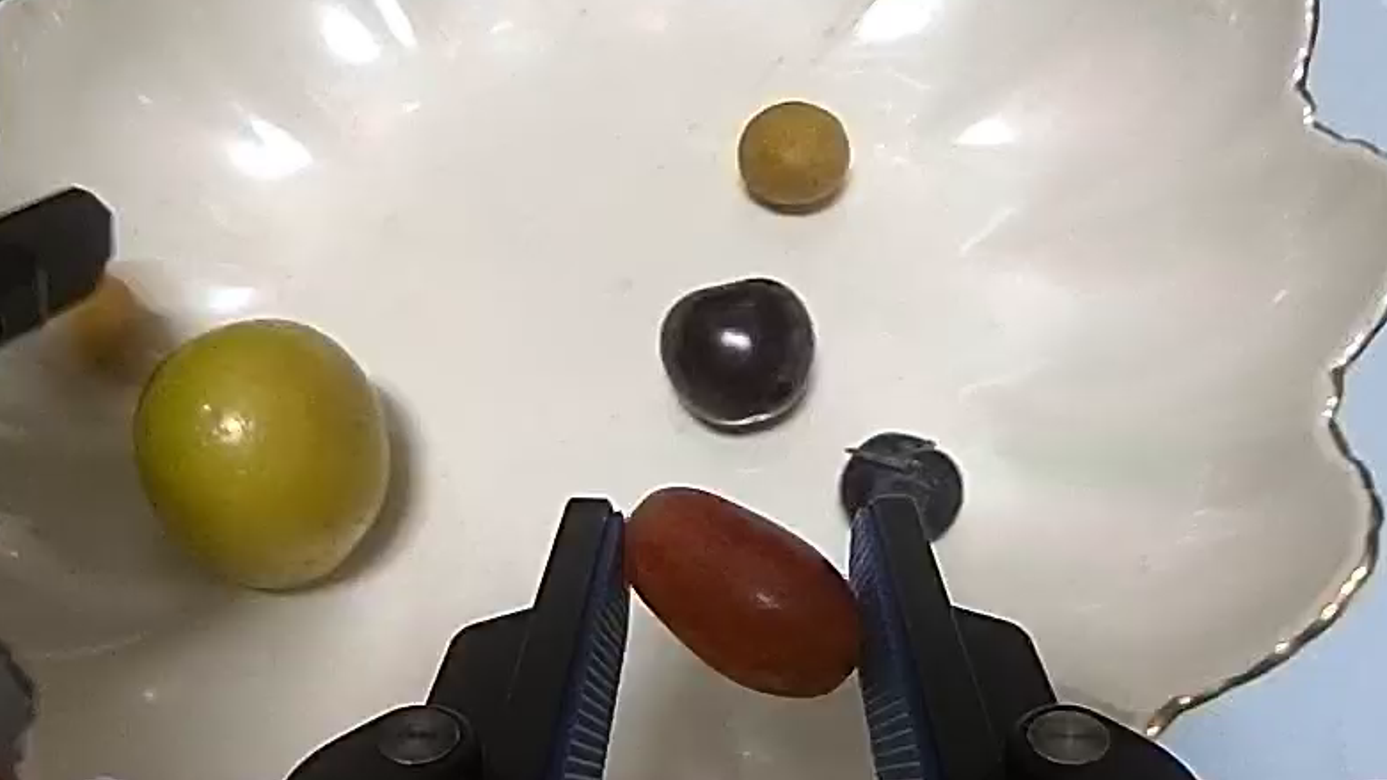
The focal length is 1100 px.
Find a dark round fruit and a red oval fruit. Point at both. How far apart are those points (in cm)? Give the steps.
Dark round fruit: at (736, 345), depth ~ 19.4 cm
Red oval fruit: at (736, 585), depth ~ 10.7 cm
Difference across the image ~ 1.6 cm
Depth difference = 19.4 - 10.7 = 8.7 cm
Distance = sqrt(difference across the image**2 + depth difference**2) = sqrt(1.6**2 + 8.7**2) = 8.8 cm
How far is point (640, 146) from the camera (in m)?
0.248
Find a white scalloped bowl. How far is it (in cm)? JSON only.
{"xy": [420, 73], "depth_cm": 26.1}
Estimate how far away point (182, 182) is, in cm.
23.1
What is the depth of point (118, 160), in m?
0.220
